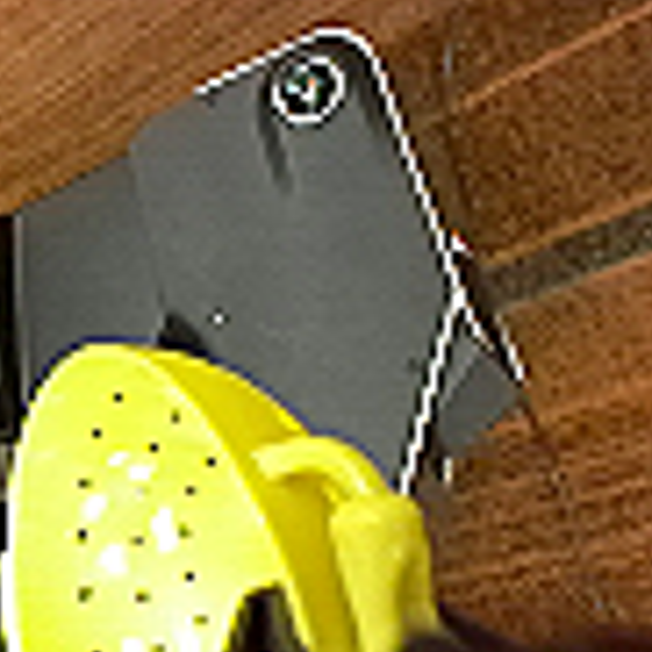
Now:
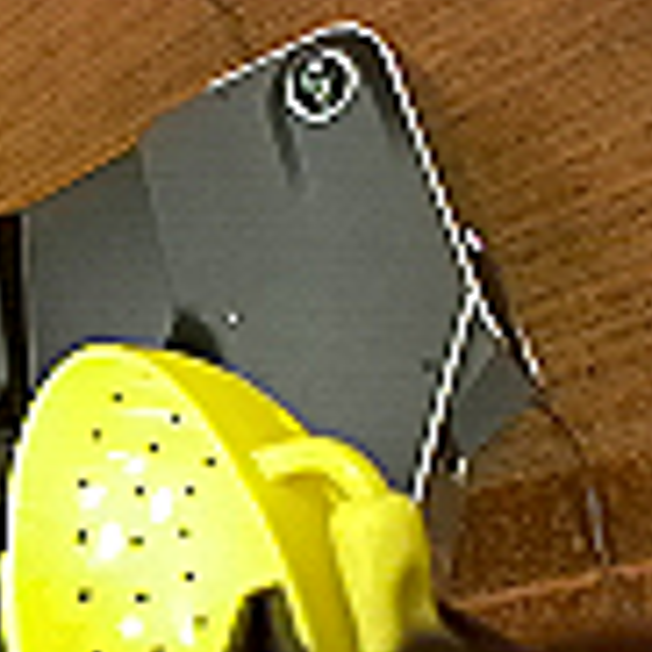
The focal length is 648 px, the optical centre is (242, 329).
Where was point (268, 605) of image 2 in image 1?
on the gripper
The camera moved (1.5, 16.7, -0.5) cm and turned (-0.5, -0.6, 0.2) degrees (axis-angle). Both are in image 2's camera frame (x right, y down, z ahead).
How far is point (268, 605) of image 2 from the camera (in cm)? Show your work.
Match in image 1: it moves with the camera, so can't triangulate
Depth ~ 11.4 cm
